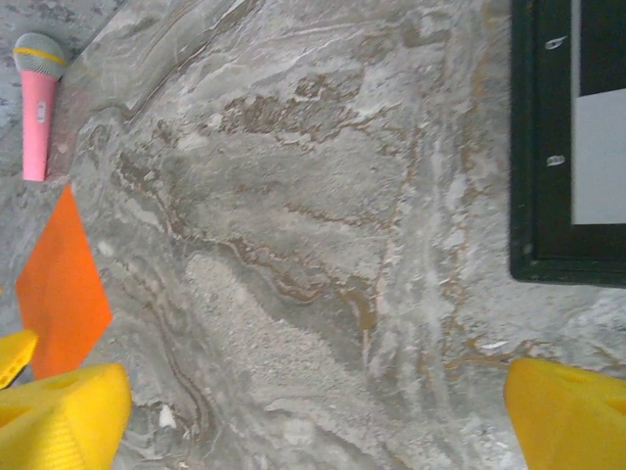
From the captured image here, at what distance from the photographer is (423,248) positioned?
0.19 meters

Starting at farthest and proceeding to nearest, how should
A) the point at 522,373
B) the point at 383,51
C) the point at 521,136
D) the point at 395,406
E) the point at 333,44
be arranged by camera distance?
the point at 333,44
the point at 383,51
the point at 395,406
the point at 521,136
the point at 522,373

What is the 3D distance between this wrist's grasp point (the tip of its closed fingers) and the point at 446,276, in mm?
108

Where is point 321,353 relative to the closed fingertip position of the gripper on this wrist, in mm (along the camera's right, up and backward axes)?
(3, -32, -125)

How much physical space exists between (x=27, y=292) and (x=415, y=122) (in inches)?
21.12

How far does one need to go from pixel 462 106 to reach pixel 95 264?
1.222 ft

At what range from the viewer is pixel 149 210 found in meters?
0.34

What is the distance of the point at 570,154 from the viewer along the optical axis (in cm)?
12.0

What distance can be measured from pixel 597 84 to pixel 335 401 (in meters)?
0.18

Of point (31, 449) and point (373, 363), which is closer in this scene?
point (31, 449)

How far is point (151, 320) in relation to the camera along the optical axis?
322 millimetres

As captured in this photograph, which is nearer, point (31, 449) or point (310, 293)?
point (31, 449)

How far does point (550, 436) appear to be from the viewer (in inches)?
3.08

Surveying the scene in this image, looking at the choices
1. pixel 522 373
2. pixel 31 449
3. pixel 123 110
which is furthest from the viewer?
pixel 123 110

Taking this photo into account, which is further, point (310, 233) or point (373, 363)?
point (310, 233)

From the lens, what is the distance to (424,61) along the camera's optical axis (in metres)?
0.20

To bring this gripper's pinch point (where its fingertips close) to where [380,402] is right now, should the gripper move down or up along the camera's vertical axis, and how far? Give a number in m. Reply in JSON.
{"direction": "down", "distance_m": 0.050}

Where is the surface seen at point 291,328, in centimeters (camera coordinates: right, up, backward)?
(-1.4, -5.7, -23.3)

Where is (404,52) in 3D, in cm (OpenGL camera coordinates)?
(4.8, 9.8, -20.3)

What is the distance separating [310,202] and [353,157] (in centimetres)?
3.8

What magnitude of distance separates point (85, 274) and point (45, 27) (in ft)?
0.97

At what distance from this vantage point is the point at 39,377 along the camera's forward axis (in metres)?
0.45

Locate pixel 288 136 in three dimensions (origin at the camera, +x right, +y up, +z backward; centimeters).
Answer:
(-1.7, 6.4, -24.8)

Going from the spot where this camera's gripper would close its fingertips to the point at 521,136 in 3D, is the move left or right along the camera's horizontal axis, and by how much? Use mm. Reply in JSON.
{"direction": "right", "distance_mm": 69}

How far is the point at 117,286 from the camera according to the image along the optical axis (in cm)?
35.9

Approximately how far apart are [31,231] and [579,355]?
0.60m

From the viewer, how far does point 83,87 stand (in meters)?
0.44
